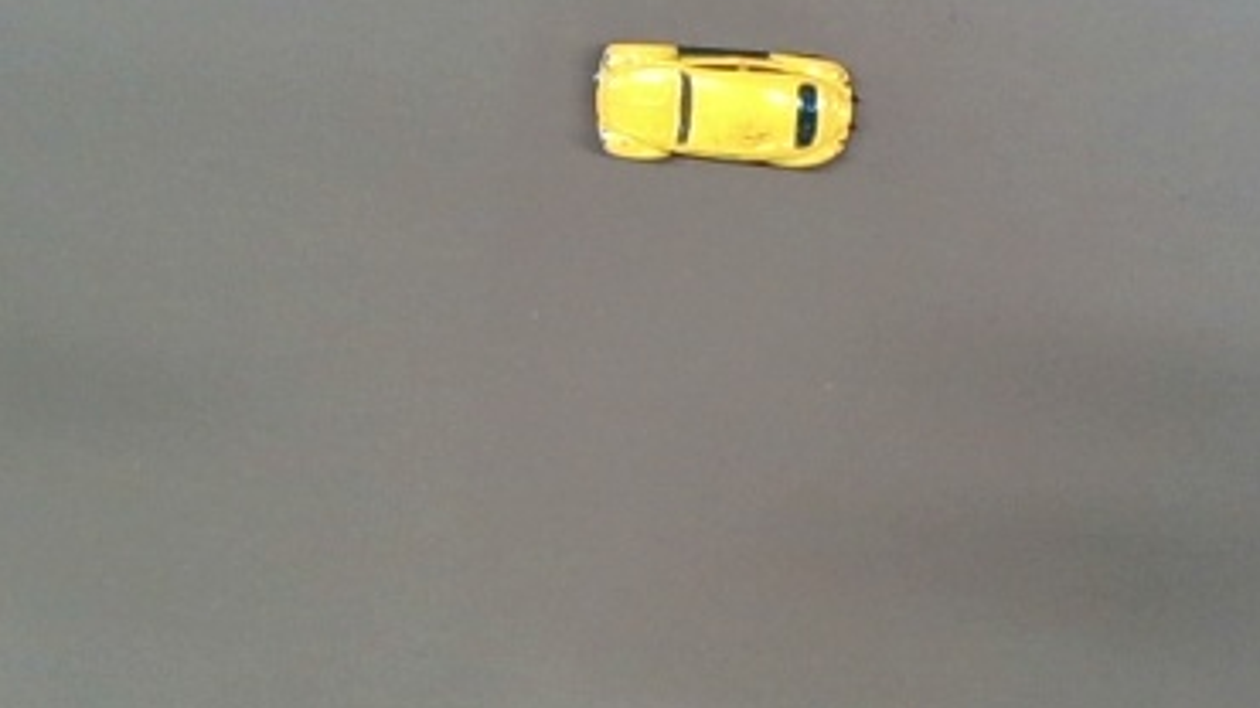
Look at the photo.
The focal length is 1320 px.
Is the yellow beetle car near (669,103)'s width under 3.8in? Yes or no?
Yes.
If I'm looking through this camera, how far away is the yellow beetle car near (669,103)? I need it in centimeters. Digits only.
53
